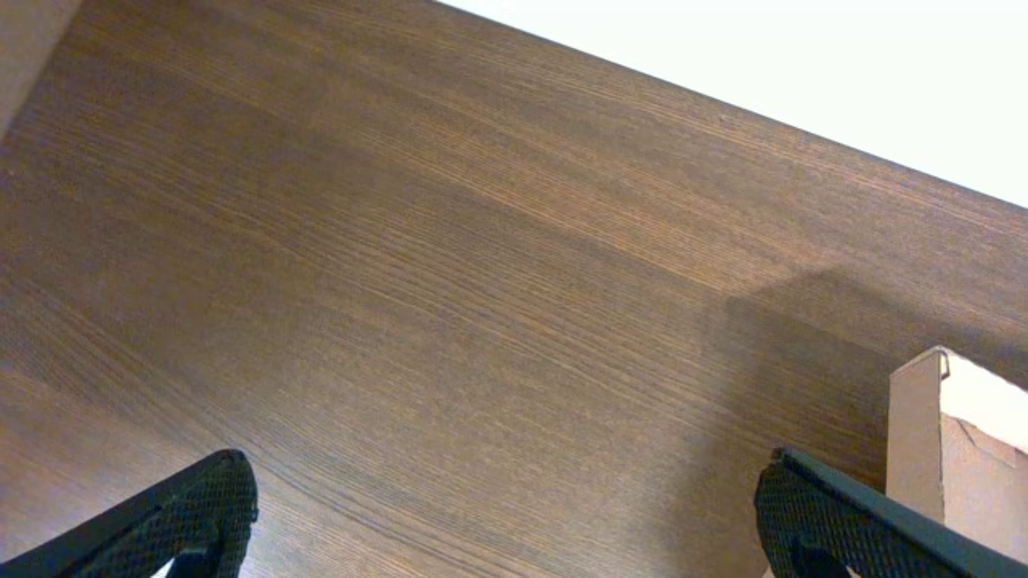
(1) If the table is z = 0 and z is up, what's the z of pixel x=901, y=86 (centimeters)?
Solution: 7.8 centimetres
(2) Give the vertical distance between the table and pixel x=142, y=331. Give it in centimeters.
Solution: 0.0 centimetres
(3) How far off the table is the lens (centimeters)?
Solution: 40.6 centimetres
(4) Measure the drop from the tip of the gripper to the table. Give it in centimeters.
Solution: 30.7 centimetres
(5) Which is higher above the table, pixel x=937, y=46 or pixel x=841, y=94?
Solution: pixel x=937, y=46
